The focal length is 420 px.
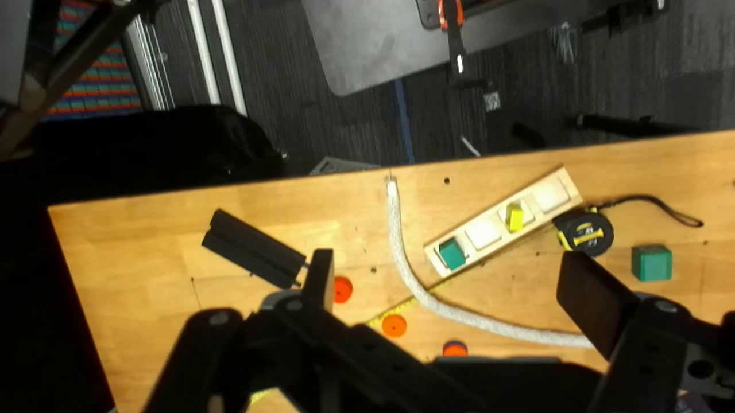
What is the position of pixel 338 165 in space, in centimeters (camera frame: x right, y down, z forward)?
(-10.3, -14.5, 140.7)

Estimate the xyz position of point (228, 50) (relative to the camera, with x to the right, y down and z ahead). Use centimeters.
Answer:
(-47.6, -53.5, 142.3)

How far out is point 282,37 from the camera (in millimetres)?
1390

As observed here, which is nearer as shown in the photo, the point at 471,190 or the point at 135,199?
the point at 471,190

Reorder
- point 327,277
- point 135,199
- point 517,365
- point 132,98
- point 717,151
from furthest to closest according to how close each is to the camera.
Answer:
point 132,98
point 135,199
point 717,151
point 327,277
point 517,365

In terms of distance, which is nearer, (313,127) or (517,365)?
(517,365)

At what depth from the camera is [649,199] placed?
539mm

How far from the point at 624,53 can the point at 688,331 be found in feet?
4.769

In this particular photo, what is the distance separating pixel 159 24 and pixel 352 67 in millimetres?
1170

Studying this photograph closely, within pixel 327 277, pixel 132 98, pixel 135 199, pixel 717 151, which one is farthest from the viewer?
pixel 132 98

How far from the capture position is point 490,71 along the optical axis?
134.8 cm

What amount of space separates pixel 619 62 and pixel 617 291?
1.434 meters

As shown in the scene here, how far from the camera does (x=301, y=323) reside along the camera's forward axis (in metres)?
0.107

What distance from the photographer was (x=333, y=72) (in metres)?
0.585

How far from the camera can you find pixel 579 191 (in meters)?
0.554

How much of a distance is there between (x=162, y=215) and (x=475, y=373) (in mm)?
659

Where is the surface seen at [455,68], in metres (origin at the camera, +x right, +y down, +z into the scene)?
(0.108, -0.177, 0.530)

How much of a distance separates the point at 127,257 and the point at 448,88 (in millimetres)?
1066

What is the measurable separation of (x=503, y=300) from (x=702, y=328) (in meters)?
0.525

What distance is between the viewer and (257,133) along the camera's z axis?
1447 millimetres

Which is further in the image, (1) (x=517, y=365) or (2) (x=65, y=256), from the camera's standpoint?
(2) (x=65, y=256)

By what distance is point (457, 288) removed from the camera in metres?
0.622

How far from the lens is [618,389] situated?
7.6 centimetres
